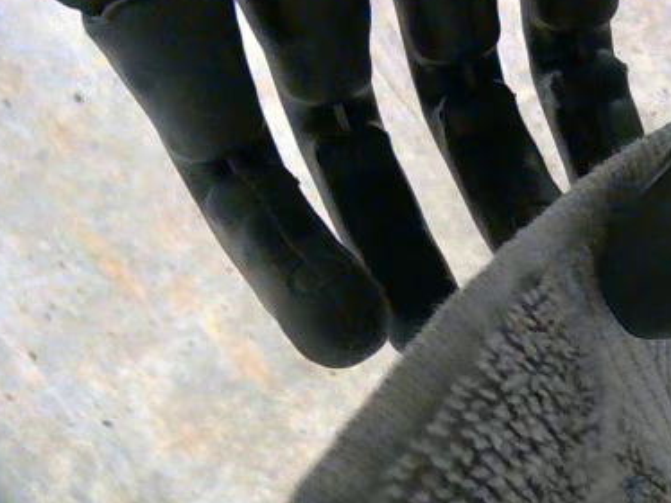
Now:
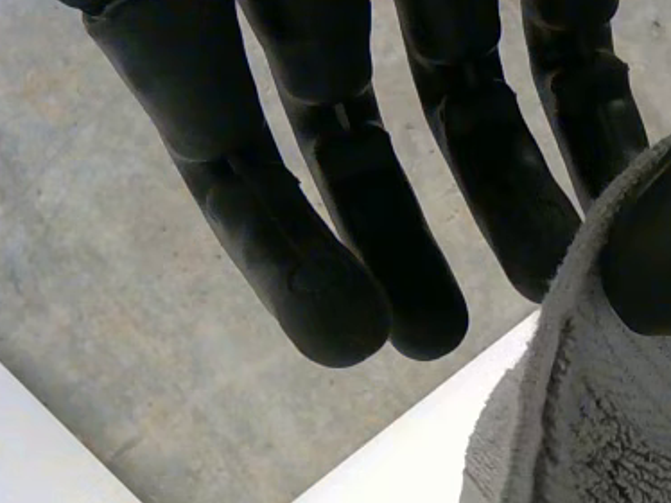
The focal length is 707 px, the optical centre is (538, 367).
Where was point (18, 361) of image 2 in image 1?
out of view
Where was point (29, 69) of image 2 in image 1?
[187, 422]
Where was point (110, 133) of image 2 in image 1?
[246, 469]
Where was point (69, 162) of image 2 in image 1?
[211, 495]
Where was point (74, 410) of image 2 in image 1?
out of view
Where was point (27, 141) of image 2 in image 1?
[179, 480]
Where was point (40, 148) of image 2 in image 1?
[189, 485]
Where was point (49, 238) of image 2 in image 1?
out of view
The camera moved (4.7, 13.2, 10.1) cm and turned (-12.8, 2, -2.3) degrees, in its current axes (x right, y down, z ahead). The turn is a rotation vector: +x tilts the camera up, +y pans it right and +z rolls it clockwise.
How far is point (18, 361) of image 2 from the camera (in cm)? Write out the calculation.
In image 1: out of view, so can't triangulate
Estimated depth: about 60.8 cm
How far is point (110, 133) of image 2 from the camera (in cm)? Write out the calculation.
In image 1: (246, 469)
Lens distortion: small
Without the rotation = (246, 469) rotated by (12.8, -2, 2.3) degrees = (218, 298)
Shift in y = 298 - 133 = 165 px
Pixels from centre = 298 - 367 = -69 px
Depth = (focal length * move down - pixels from centre * move ahead) / shift = (707 * 13.2 - (-69) * 10.1) / 165 = (9332.4 - (-696.9)) / 165 = 10029.3 / 165 = 60.8 cm
